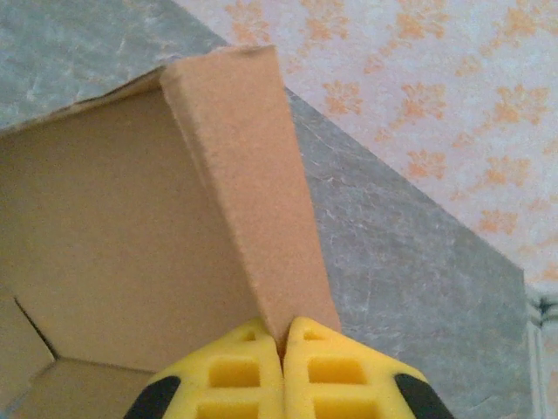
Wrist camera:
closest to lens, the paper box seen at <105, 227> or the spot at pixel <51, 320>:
the paper box seen at <105, 227>
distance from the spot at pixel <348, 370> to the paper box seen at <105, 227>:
12.0 centimeters
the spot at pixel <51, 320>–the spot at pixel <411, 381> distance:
22.1 centimeters
